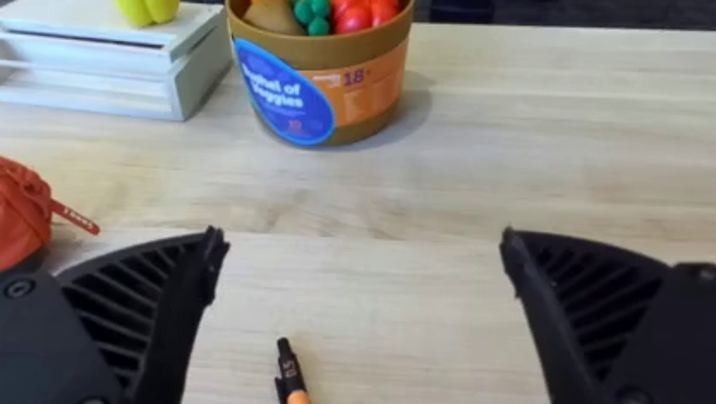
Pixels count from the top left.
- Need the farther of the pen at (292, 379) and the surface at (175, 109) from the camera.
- The surface at (175, 109) is farther.
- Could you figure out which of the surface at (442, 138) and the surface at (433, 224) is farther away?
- The surface at (442, 138) sits farther back.
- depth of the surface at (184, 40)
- 49.6 centimeters, roughly.
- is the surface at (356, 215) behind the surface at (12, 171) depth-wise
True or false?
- true
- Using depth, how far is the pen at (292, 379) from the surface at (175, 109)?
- I'd say 27.3 centimeters.
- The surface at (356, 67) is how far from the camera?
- Its depth is about 43.7 centimeters.
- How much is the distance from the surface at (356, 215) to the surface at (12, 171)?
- Around 21.1 centimeters, point to point.
